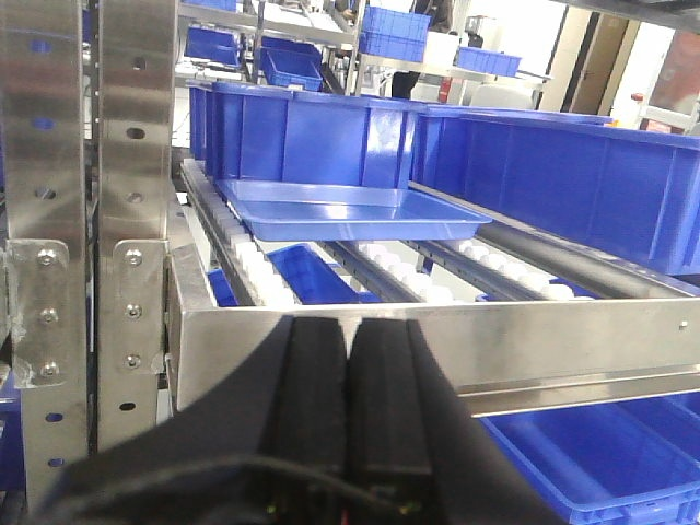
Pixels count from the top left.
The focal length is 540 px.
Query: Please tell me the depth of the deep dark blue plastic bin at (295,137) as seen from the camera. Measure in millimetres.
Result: 818 mm.
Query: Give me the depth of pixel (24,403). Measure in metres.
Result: 0.424 m.
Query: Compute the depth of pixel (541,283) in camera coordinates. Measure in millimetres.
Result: 587 mm.
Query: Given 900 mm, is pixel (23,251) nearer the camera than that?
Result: Yes.
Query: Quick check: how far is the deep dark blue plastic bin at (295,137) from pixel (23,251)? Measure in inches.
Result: 19.5 in.
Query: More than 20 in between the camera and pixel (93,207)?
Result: No.
